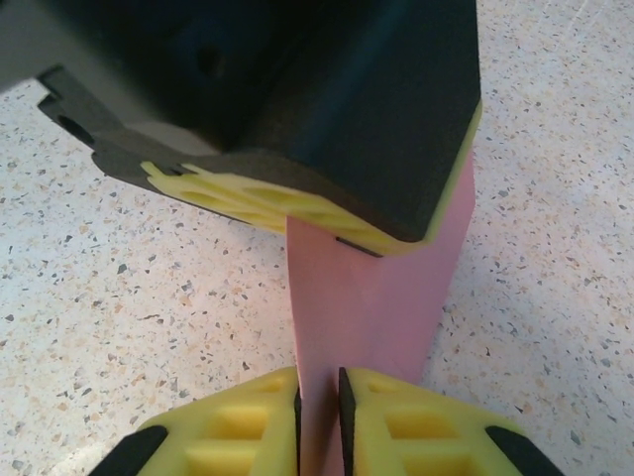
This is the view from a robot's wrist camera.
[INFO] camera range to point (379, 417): 66 mm
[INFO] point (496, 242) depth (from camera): 177 mm
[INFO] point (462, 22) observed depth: 63 mm
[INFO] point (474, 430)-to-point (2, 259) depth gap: 89 mm
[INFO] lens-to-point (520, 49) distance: 268 mm
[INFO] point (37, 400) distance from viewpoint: 125 mm
